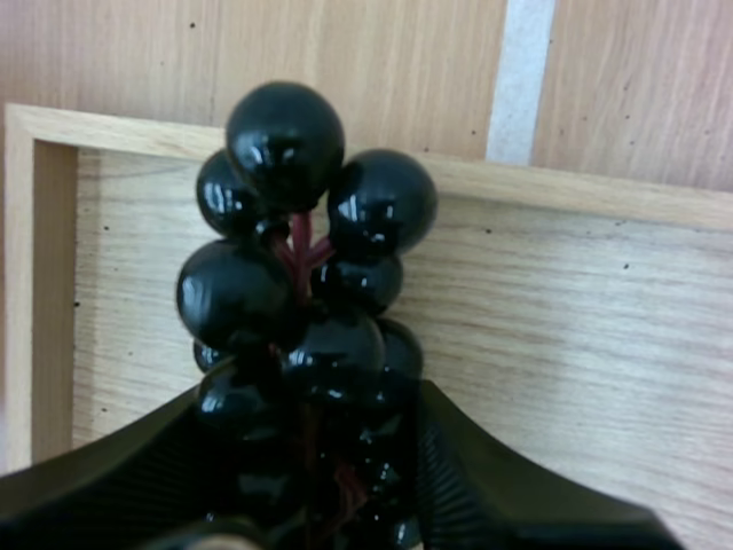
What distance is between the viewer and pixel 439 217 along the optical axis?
0.384 feet

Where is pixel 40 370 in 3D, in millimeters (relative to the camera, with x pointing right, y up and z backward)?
(-95, -27, -128)

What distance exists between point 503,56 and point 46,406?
16.4 centimetres

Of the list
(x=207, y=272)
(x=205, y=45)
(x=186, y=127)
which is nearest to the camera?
(x=207, y=272)

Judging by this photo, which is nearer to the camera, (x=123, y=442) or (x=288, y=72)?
(x=123, y=442)

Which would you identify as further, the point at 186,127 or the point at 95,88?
the point at 95,88

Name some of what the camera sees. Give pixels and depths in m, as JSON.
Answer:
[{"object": "grapes", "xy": [302, 297], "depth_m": 0.096}]

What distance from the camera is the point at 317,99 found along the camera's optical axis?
0.08 m

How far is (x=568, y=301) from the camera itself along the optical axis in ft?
0.38

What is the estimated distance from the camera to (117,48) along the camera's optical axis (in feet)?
0.43

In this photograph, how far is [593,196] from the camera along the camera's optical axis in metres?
0.10

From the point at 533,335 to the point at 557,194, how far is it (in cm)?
4.0

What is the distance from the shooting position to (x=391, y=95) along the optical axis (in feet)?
0.40

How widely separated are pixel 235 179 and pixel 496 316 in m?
0.07

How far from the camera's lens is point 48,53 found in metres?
0.14

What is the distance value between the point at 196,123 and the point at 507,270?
99mm

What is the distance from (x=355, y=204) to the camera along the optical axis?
88 mm

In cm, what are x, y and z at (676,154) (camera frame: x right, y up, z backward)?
(8.0, 3.2, -11.5)
